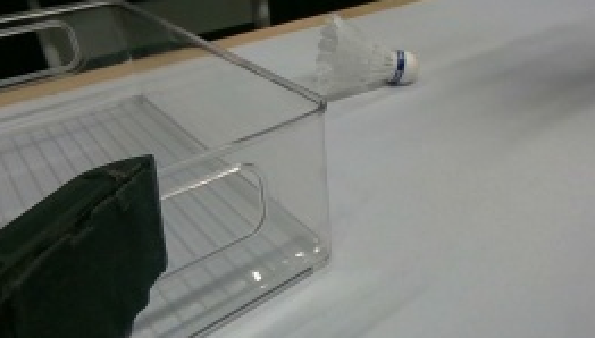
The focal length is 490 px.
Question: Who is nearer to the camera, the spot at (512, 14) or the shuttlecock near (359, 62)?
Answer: the shuttlecock near (359, 62)

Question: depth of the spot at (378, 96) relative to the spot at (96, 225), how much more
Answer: About 11.9 in further away.

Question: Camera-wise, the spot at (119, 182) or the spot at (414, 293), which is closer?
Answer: The spot at (119, 182) is nearer the lens.

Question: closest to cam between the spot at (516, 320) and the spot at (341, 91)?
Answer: Going with the spot at (516, 320).

